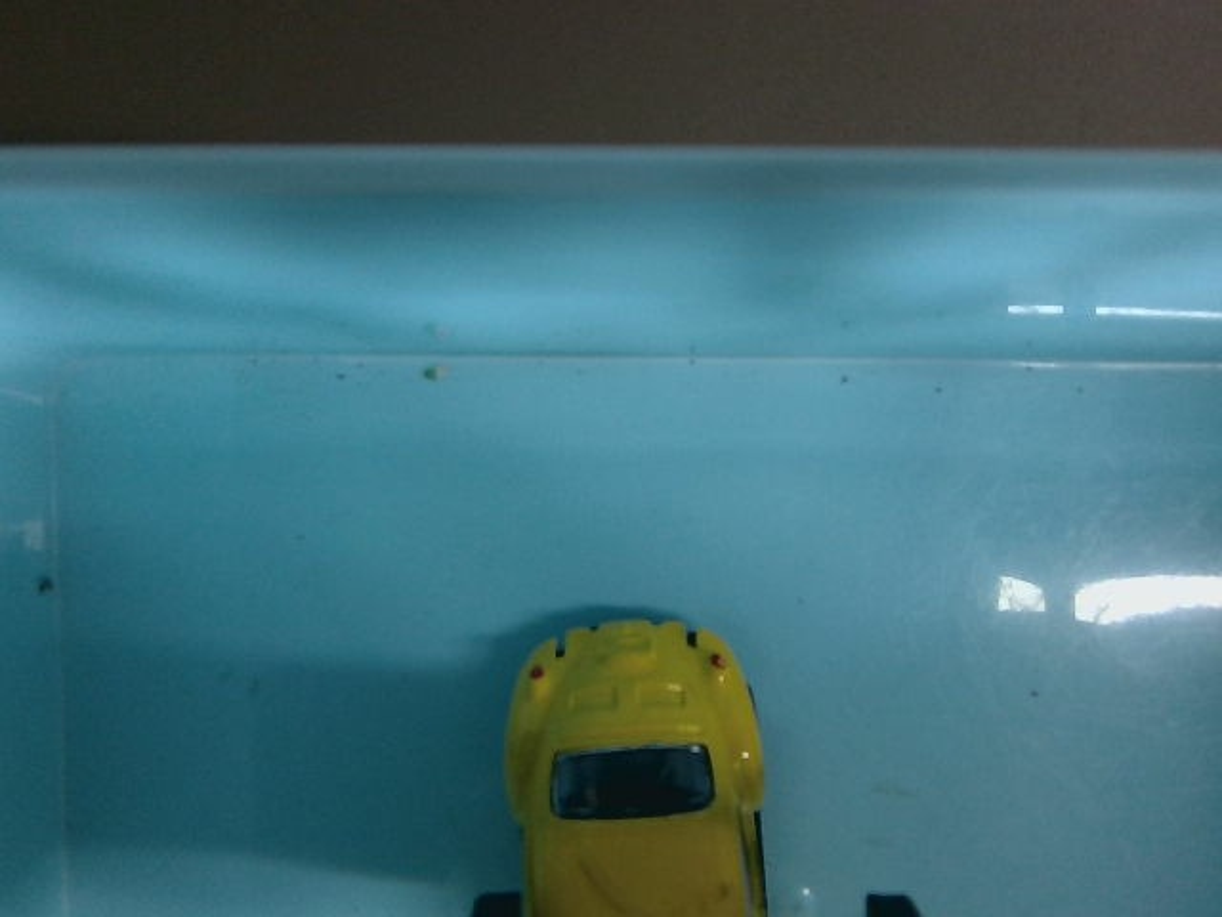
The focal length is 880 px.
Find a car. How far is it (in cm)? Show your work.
Location: (634, 755)
Endpoints: (506, 767), (762, 767)
Size in the image = 762 - 506 = 256 px
Actual size ≈ 4.5 cm
Distance from the camera = focal length × actual size / size in the image = 880 × 4.5 / 256 = 15.5 cm
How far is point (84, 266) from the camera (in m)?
0.111
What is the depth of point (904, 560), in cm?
17.7
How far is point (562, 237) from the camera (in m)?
0.099
